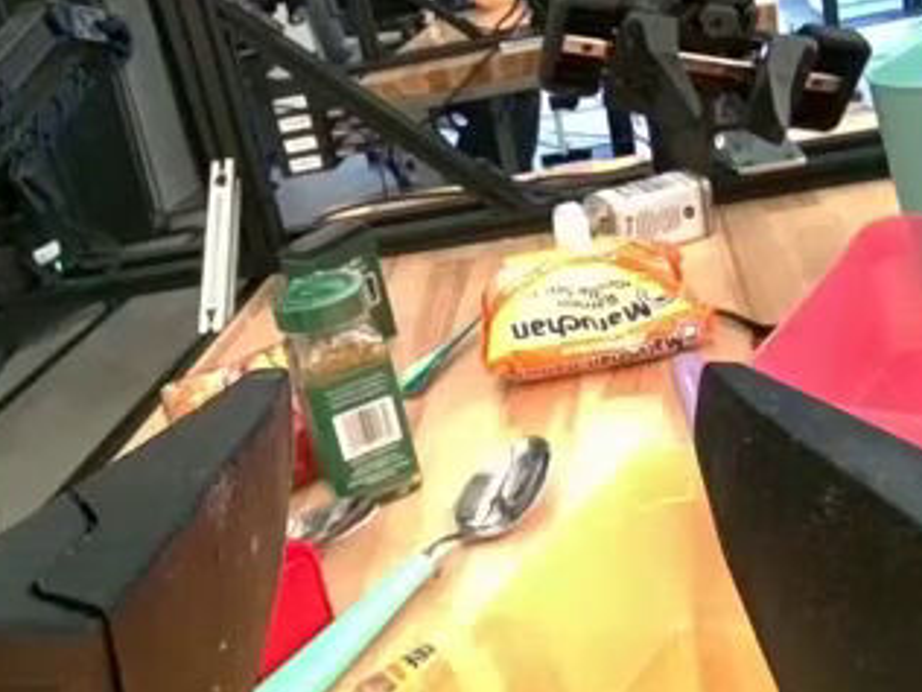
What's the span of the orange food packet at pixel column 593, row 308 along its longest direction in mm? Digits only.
116
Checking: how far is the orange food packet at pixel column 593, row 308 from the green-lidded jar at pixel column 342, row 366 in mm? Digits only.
168
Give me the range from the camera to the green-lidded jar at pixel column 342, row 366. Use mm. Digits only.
423
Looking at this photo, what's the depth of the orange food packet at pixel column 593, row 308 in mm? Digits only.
528
